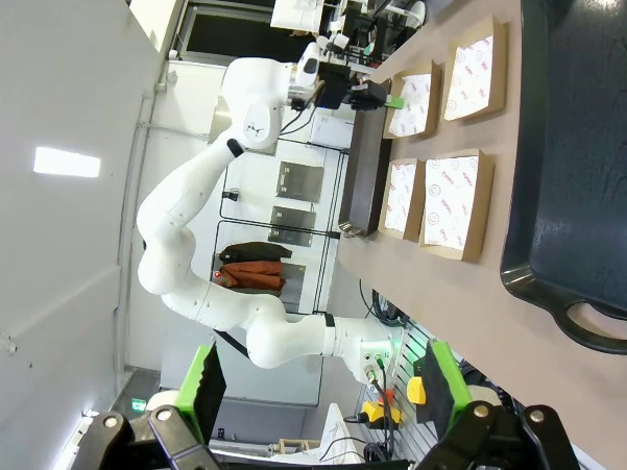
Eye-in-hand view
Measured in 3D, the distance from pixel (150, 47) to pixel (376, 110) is 3.67 metres.
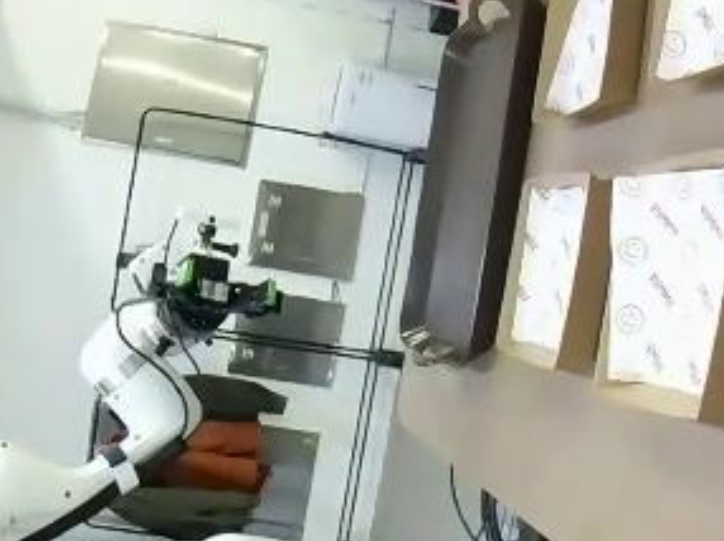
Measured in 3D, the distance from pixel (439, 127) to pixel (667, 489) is 0.70 metres.
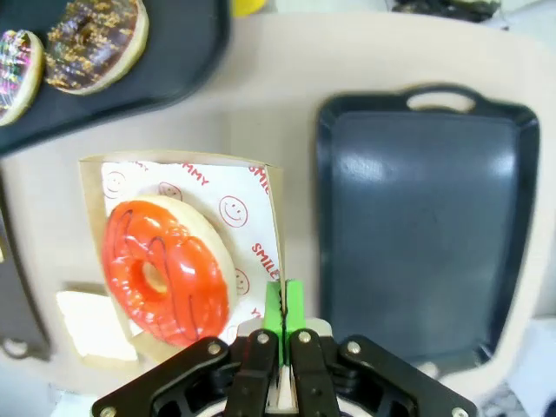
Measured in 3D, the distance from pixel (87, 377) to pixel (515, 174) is 0.78 metres.
